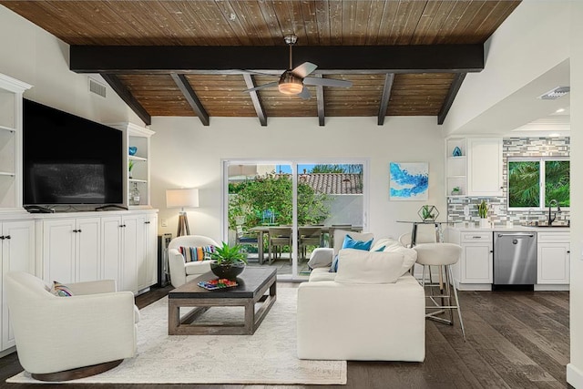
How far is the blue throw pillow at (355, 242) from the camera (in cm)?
571.5
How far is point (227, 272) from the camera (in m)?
4.77
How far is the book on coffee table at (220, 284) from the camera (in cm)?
466.8
